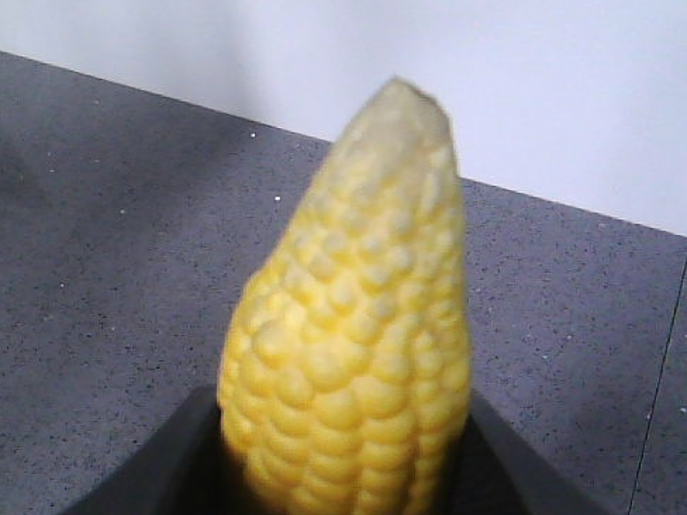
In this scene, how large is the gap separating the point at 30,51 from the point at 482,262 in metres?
0.56

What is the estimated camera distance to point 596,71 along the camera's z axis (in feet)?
1.62

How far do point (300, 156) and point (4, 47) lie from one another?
397 millimetres

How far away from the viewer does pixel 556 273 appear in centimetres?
54.5

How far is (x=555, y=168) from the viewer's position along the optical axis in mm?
569

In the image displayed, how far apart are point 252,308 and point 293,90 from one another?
1.850ft

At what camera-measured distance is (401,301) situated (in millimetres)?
92

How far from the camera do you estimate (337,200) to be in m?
0.09

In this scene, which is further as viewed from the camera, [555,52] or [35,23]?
[35,23]

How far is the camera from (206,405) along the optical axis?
0.348 ft

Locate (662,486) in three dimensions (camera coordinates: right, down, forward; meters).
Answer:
(0.197, 0.142, 0.435)

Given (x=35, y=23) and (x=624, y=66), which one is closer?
(x=624, y=66)

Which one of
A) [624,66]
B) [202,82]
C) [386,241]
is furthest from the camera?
[202,82]

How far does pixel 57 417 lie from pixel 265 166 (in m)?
0.28

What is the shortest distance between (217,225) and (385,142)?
52.5 centimetres

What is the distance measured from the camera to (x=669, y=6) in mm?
443

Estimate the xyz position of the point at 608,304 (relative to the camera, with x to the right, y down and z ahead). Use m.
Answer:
(0.198, 0.035, 0.525)

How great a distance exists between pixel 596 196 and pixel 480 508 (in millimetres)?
521

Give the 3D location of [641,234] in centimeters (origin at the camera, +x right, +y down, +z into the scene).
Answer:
(23.8, -1.9, 56.4)

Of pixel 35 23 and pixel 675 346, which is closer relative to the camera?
pixel 675 346

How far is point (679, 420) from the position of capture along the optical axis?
1.518ft

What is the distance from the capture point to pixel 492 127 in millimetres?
568

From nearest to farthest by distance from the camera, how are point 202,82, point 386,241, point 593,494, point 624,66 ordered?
point 386,241 < point 593,494 < point 624,66 < point 202,82
